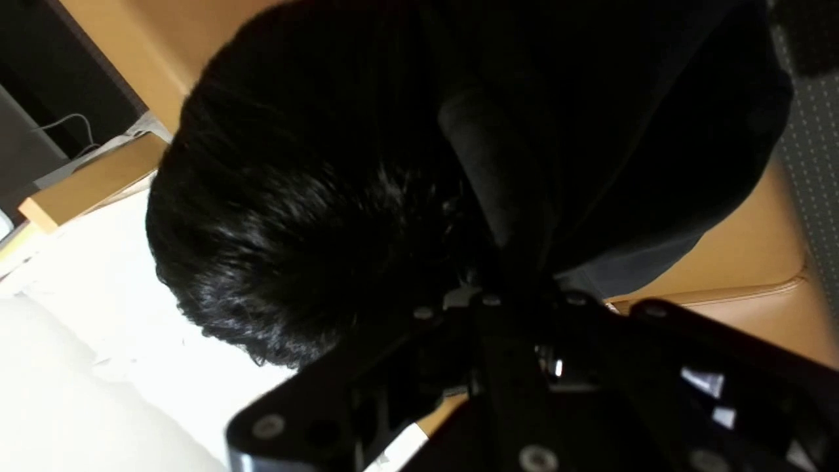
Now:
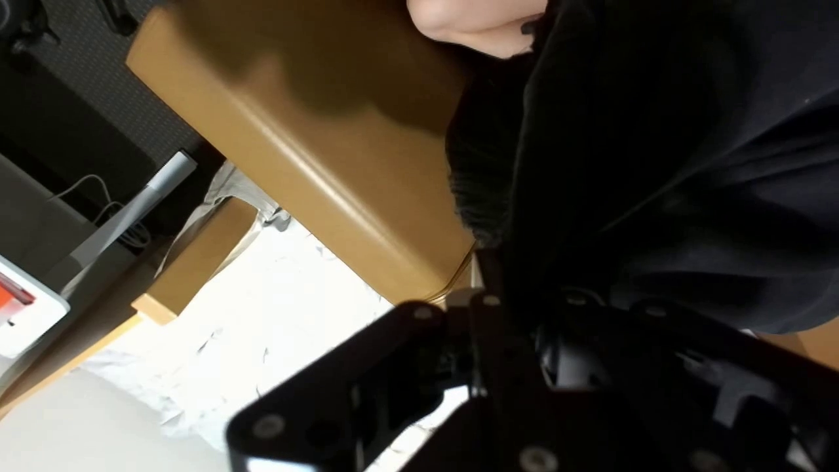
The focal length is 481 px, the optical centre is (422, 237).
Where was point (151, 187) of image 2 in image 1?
[126, 135]
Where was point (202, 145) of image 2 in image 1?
hidden
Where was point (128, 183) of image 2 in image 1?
[110, 128]
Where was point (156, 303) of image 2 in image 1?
[38, 209]
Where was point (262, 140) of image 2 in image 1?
[157, 70]
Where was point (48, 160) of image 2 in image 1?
[39, 93]
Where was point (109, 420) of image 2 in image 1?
[43, 350]
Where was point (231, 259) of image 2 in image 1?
[136, 190]
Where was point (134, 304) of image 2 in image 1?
[20, 207]
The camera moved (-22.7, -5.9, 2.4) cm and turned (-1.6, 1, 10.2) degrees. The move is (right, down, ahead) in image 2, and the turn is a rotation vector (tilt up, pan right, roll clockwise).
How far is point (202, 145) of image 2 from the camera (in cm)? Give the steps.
In image 1: hidden, so can't triangulate
Depth ≈ 187.9 cm
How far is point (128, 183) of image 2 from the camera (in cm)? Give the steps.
In image 1: (110, 128)
Lens distortion: small
With the camera's turn undone = (110, 128) rotated by (1.6, -1, -10.2) degrees = (80, 171)
Parallax in x = 80 - 128 = -48 px
Pixels from centre = 80 - 422 = -342 px
Depth = (focal length * move right - pixels from centre * move ahead) / parallax = (481 * (-22.7) - (-342) * 2.4) / (-48) = (-10918.7 - (-820.8)) / (-48) = -10097.9 / (-48) = 210.4 cm
